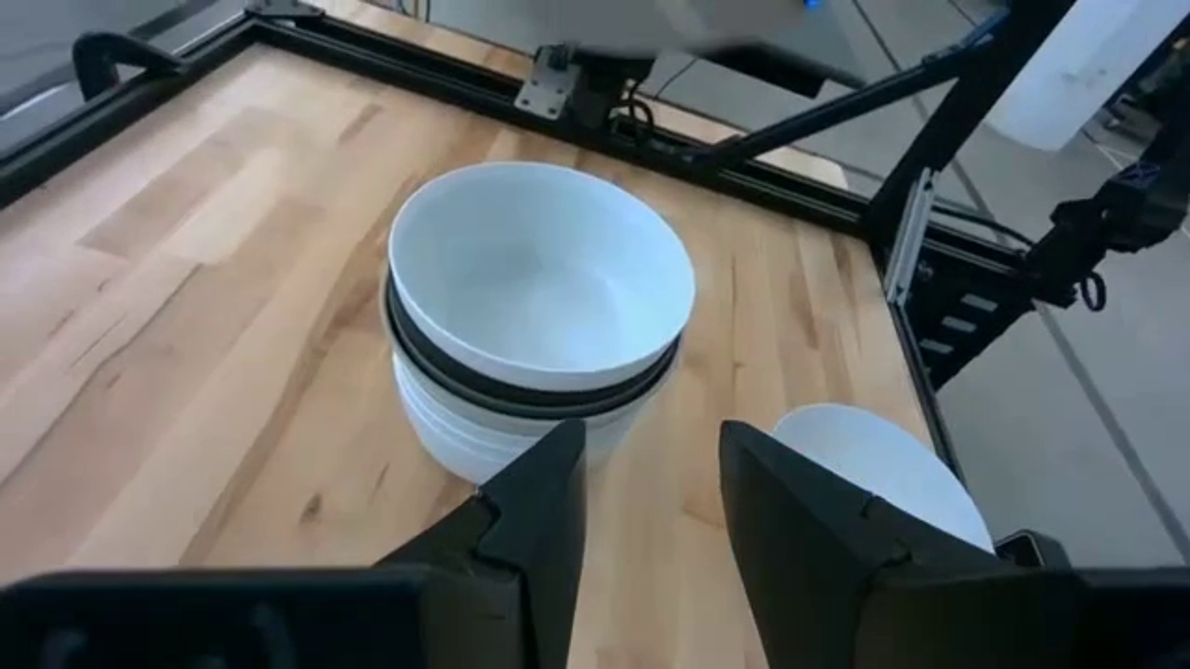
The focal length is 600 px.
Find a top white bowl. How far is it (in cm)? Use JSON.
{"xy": [543, 272], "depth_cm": 37.5}
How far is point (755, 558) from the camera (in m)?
0.086
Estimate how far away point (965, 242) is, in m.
0.737
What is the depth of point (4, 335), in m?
0.347
